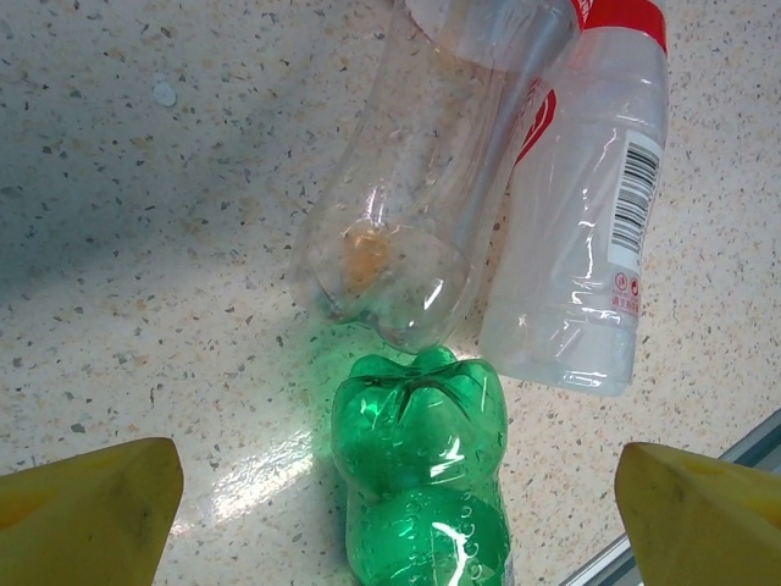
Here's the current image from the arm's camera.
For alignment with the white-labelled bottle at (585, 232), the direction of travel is right.
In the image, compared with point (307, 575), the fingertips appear higher.
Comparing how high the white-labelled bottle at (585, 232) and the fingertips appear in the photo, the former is higher.
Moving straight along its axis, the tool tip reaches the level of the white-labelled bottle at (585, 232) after 8.5 centimetres.
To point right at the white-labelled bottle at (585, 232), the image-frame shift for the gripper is up.
